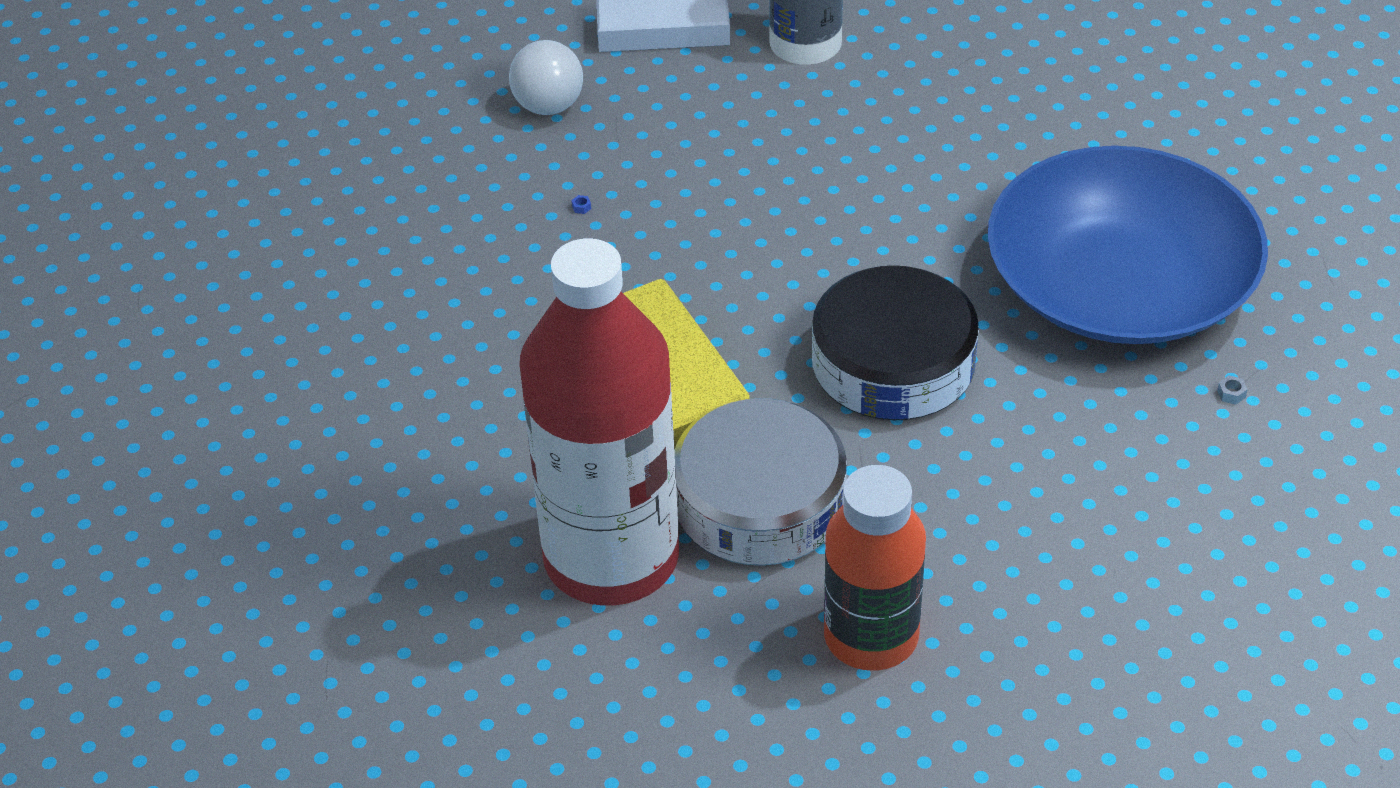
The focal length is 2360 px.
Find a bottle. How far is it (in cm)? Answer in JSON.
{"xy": [874, 571], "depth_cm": 105.0}
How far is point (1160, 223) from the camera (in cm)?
129.2
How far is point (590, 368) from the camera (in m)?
1.025
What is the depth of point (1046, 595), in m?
1.130
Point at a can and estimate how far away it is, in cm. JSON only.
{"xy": [894, 342], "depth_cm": 119.8}
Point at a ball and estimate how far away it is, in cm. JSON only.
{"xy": [546, 77], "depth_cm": 134.6}
